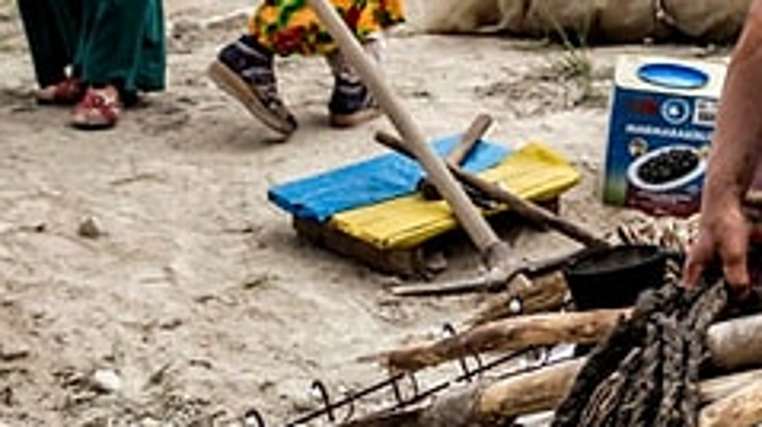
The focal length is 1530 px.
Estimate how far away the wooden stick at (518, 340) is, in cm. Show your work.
Endpoints: (383, 356), (620, 320)
Real size ≈ 29.5 cm
Size in the image = √((620 − 383)² + (356 − 320)²) = 240 px
Distance from the camera = focal length × real size ÷ size in the image = 1530 × 29.5 ÷ 240 = 188.1 cm
